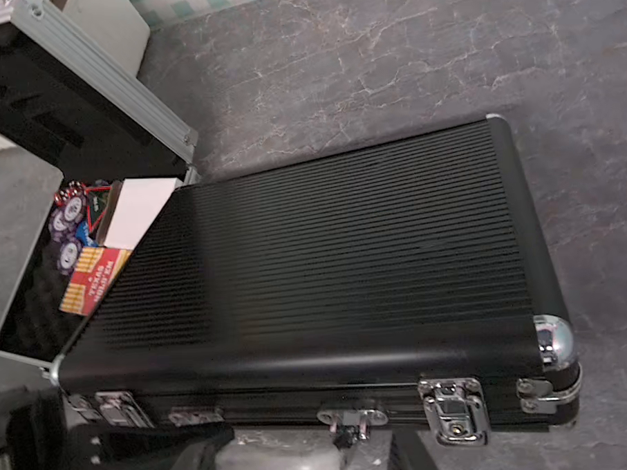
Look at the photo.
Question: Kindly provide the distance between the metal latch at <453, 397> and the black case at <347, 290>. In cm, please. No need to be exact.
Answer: 7 cm

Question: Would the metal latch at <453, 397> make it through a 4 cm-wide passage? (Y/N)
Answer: Y

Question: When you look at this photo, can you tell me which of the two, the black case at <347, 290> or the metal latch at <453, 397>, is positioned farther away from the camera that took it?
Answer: the black case

